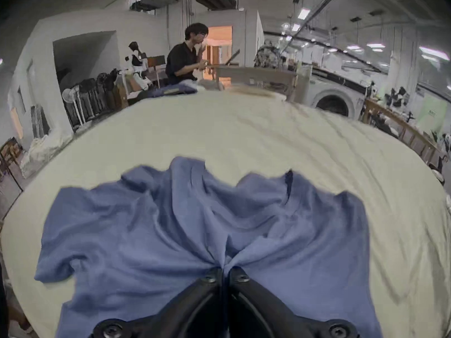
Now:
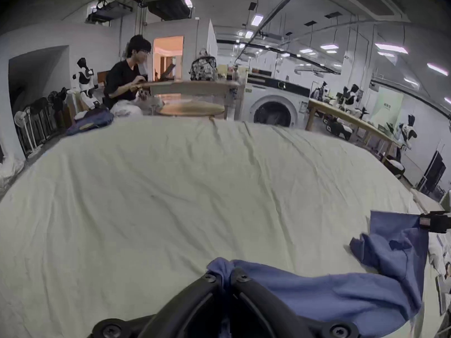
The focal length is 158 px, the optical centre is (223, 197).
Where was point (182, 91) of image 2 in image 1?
[249, 76]
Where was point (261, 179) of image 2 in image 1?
[352, 150]
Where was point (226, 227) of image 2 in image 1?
[346, 171]
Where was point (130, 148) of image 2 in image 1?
[237, 110]
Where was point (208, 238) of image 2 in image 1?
[339, 175]
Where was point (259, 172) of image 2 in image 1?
[349, 145]
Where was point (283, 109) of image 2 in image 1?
[340, 105]
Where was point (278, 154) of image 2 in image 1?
[355, 136]
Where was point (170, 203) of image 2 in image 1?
[303, 149]
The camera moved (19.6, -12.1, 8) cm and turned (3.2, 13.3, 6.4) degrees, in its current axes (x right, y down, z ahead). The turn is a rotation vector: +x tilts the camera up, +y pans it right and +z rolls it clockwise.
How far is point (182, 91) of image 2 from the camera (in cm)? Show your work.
In image 1: (249, 76)
Lens distortion: too large to triangulate
Depth ≈ 119.2 cm
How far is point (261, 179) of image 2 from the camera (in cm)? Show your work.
In image 1: (352, 150)
Lens distortion: too large to triangulate
Depth ≈ 38.4 cm
